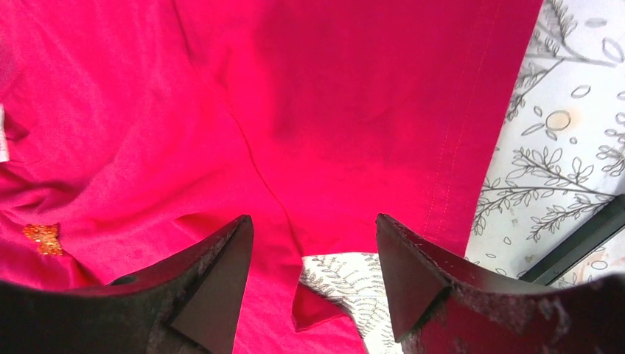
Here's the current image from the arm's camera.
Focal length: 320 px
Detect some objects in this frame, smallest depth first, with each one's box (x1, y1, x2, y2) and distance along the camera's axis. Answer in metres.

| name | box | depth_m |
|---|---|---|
| black bar | [520, 195, 625, 285] | 0.143 |
| red cloth | [0, 0, 541, 353] | 0.202 |

